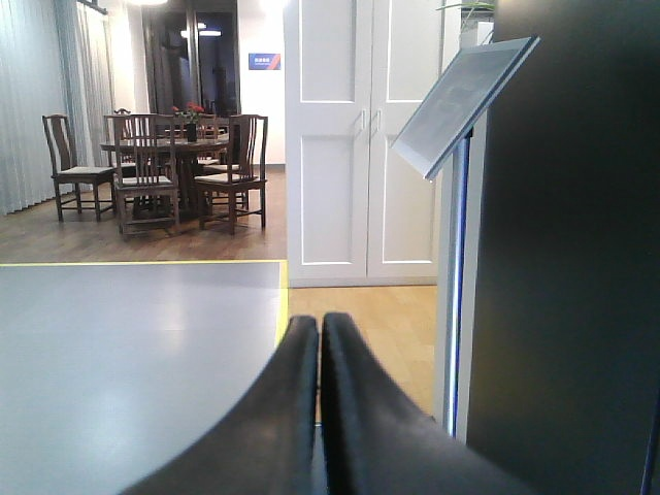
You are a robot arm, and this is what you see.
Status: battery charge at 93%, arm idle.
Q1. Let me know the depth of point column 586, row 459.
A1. about 756 mm

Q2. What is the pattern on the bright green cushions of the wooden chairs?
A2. The cushions are not green; they are whitish.

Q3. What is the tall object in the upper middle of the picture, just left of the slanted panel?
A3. It is a tall white cabinet with double doors.

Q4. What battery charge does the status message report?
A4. 93%

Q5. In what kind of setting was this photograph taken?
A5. The photograph was taken in an indoor room with a dining area in the background.

